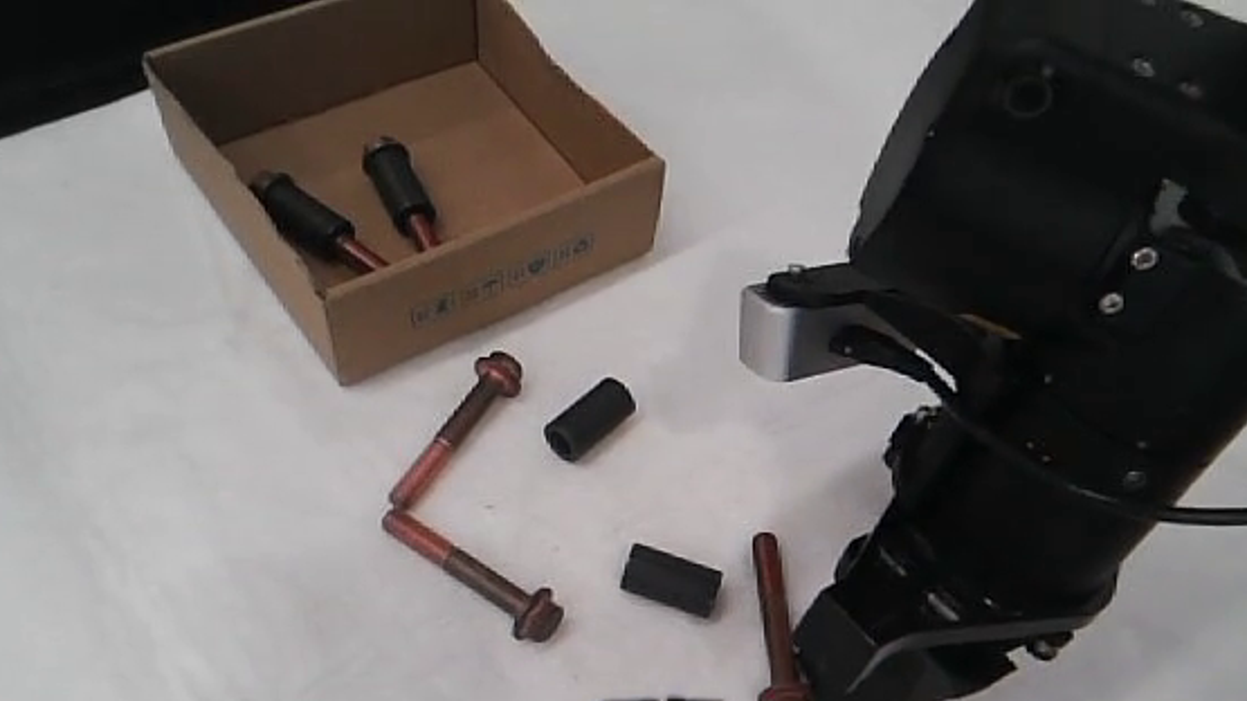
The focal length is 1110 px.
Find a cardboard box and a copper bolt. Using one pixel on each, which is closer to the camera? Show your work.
Cardboard box: pixel (248, 120), depth ≈ 49.3 cm
Copper bolt: pixel (497, 369), depth ≈ 43.4 cm
Comparison: 43.4 < 49.3
Closer to the camera: copper bolt
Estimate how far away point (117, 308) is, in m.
0.443
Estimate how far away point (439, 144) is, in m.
0.513
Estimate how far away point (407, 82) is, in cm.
53.0
